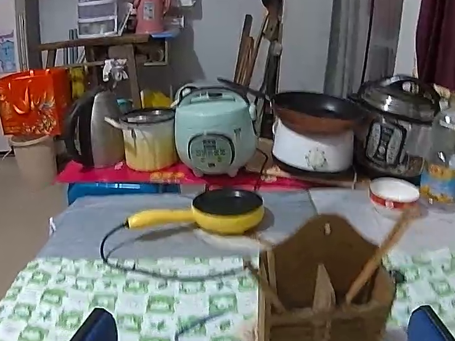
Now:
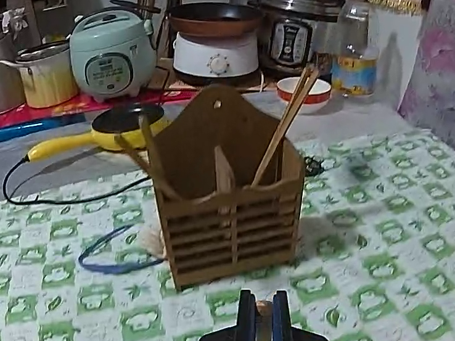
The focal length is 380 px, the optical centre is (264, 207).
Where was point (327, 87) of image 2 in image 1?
[415, 193]
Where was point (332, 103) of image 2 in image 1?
[417, 208]
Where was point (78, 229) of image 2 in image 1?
[175, 307]
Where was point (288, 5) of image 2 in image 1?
[386, 105]
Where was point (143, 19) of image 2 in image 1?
[248, 103]
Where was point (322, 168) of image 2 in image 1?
[405, 279]
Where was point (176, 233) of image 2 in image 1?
[274, 337]
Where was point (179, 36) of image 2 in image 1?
[281, 122]
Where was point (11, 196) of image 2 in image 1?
[107, 257]
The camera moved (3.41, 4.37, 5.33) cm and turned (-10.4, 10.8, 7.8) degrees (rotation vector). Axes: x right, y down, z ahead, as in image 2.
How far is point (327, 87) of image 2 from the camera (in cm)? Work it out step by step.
In image 1: (415, 193)
Lens distortion: too large to triangulate
Depth ≈ 80.2 cm
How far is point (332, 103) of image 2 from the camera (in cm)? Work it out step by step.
In image 1: (417, 208)
Lens distortion: too large to triangulate
Depth ≈ 86.3 cm
